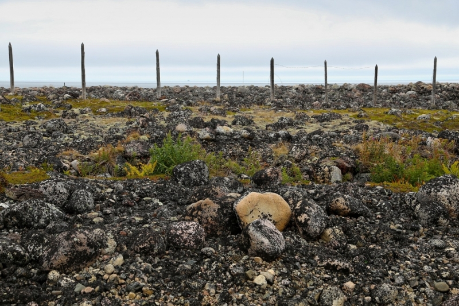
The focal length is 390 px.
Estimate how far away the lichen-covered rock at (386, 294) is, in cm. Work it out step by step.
Edges: (372, 293), (397, 293)
Real size ≈ 24.5 cm
Size in pixels = 397 - 372 = 25 px
Distance = focal length × real size / size in pixels = 390 × 24.5 / 25 = 382.2 cm
